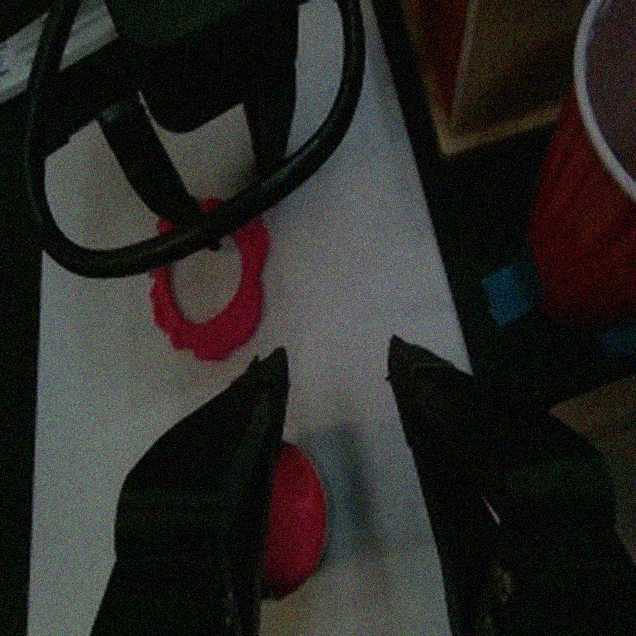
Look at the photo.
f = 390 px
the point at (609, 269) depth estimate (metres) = 0.150
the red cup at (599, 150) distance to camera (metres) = 0.122
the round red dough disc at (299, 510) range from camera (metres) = 0.197
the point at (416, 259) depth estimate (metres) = 0.236
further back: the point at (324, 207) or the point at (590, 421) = point at (324, 207)
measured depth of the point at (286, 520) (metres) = 0.194
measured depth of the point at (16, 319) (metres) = 0.278
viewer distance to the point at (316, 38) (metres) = 0.295
